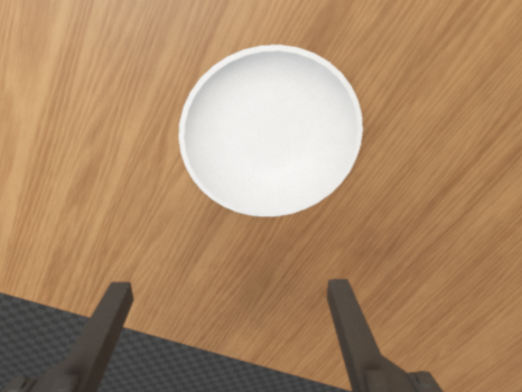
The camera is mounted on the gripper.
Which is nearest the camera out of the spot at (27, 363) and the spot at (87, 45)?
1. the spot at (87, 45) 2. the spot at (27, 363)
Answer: 1
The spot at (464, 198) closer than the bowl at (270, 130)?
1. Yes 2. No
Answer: 2
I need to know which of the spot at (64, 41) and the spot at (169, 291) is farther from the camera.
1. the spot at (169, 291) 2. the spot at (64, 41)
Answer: 1
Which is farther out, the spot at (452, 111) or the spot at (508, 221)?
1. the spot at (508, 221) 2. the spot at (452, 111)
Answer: 1
